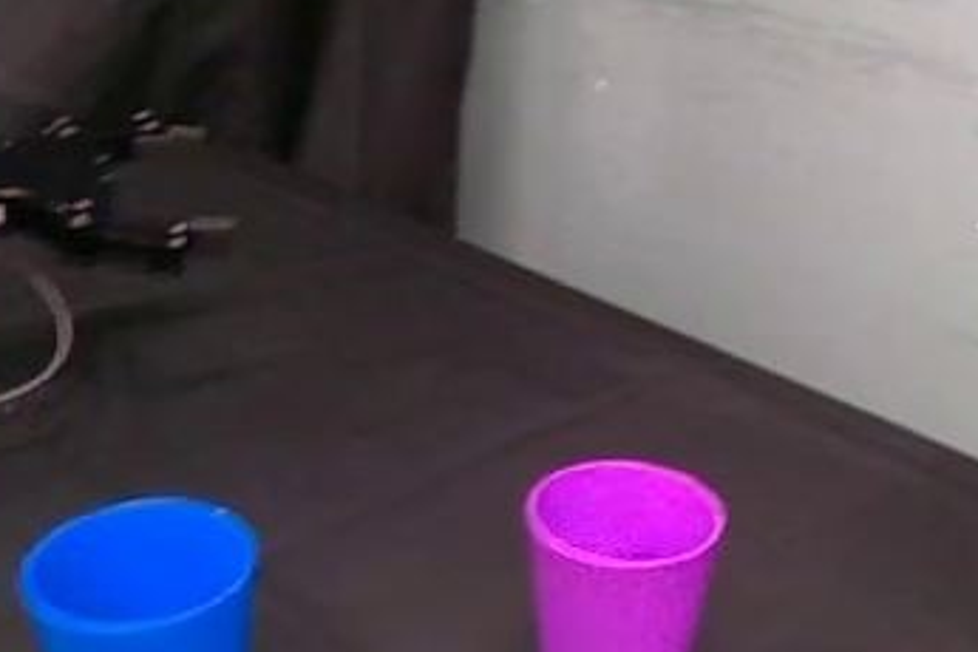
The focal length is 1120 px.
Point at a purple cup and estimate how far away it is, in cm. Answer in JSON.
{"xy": [627, 534], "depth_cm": 39.8}
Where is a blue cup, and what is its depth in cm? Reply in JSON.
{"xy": [137, 591], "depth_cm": 35.3}
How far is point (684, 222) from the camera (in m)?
1.020
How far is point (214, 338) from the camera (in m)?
0.649
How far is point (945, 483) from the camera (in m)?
0.553
